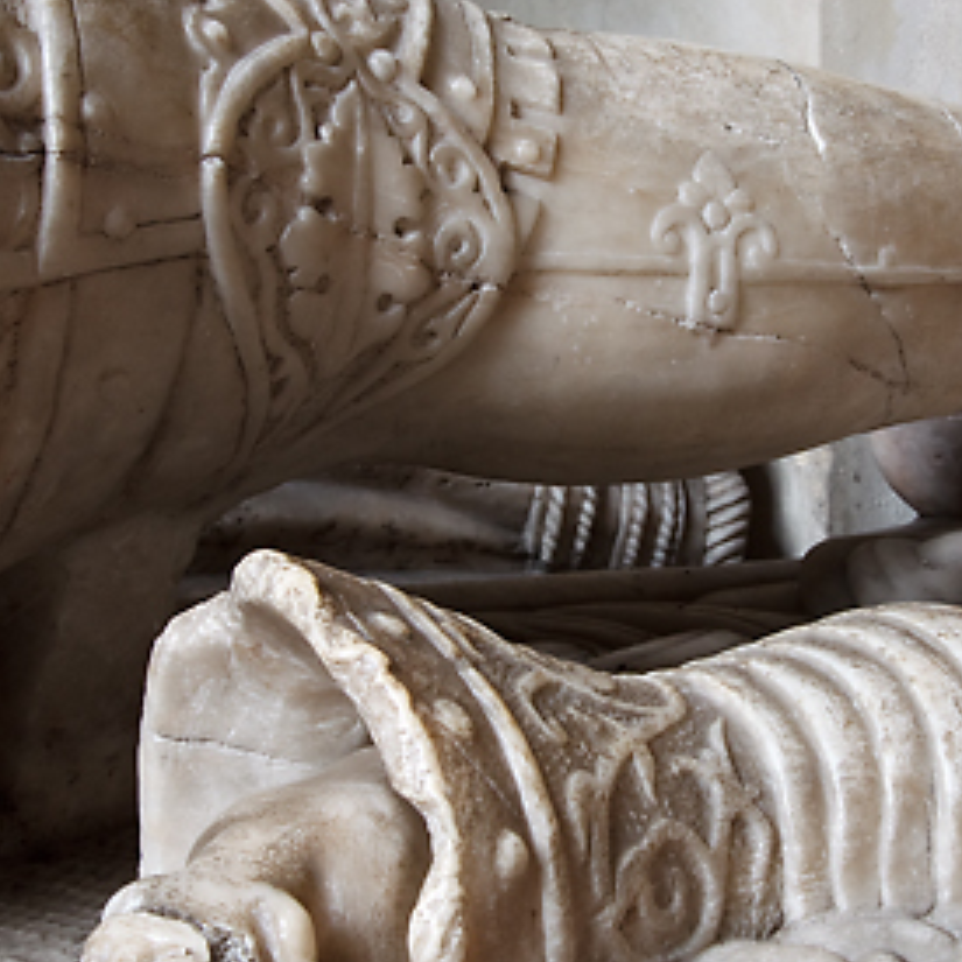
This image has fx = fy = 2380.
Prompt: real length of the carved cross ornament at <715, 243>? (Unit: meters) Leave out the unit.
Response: 0.062

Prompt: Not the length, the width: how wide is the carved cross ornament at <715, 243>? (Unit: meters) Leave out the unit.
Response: 0.041

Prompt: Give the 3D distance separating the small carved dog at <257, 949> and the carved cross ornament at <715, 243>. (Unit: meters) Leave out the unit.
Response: 0.351

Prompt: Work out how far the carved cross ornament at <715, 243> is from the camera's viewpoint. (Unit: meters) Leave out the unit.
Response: 0.819

